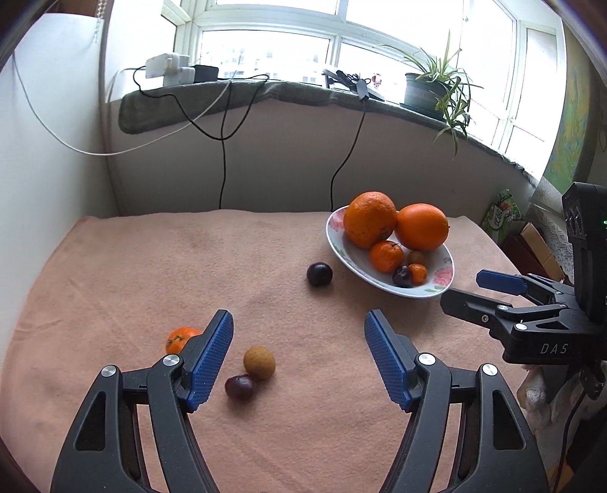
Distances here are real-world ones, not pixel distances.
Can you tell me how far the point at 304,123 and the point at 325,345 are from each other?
386 millimetres

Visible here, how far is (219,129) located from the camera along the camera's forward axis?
1.217 feet

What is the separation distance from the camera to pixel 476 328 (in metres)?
0.216

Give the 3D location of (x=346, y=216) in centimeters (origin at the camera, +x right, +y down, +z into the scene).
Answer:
(5.7, -4.4, 27.7)

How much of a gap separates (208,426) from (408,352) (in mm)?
147

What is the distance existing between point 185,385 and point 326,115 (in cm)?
46.4

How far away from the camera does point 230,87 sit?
0.329 m

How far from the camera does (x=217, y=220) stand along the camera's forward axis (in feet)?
1.028

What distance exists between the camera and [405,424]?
0.137 meters

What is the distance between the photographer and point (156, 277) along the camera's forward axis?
0.737 ft

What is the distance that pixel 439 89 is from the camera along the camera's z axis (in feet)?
1.250

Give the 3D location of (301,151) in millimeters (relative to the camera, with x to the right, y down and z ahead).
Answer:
(5, -200, 431)

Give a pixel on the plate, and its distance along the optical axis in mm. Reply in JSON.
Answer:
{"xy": [433, 290], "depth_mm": 225}

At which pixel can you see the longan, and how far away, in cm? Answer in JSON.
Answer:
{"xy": [259, 363], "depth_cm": 15.8}

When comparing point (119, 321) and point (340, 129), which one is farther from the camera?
point (340, 129)

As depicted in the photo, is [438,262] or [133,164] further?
[133,164]

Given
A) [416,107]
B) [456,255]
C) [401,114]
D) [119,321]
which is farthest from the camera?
[416,107]

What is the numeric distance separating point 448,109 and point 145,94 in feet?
1.977

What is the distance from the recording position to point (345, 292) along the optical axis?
24.9 cm
